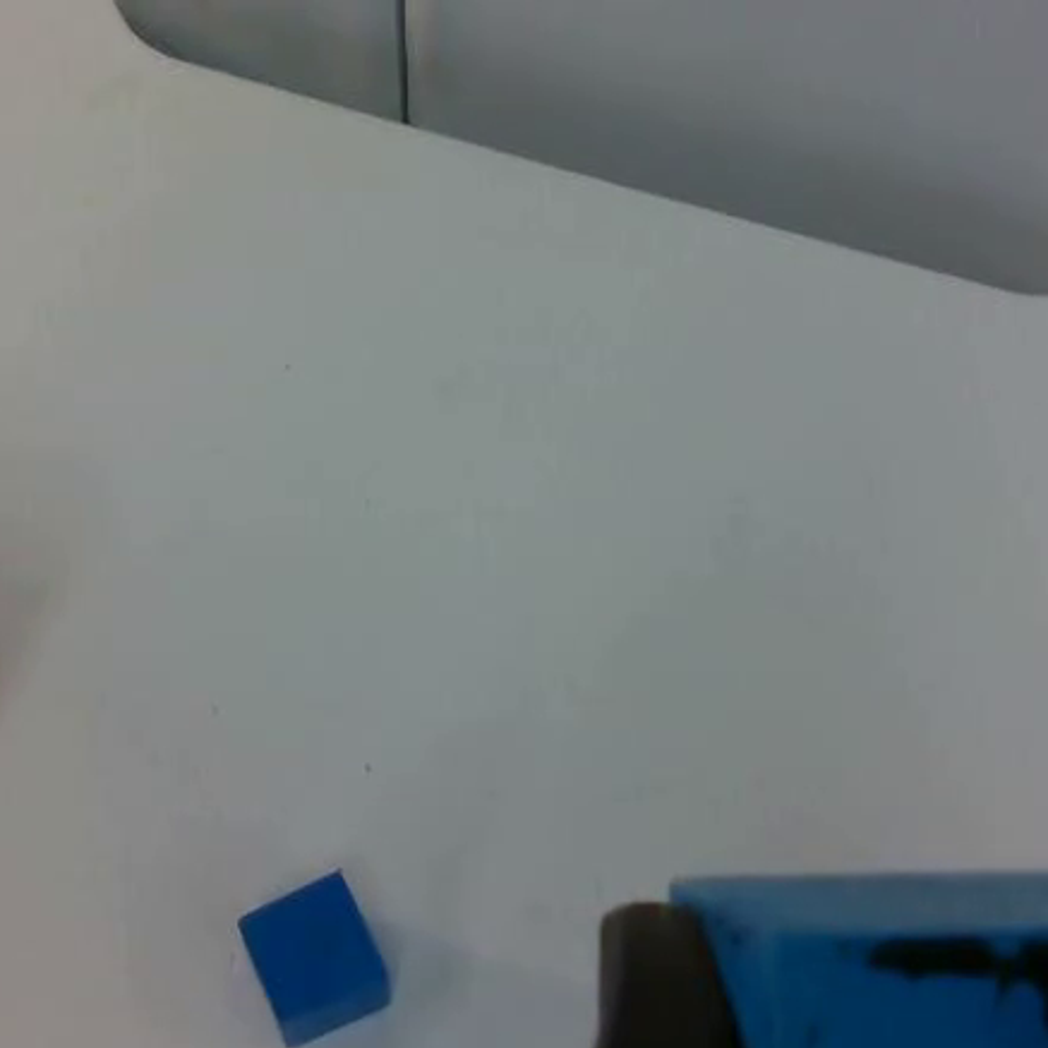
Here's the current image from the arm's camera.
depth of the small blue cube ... 36.2 centimeters
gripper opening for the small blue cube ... 3.0 centimeters
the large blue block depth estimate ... 8.3 centimeters
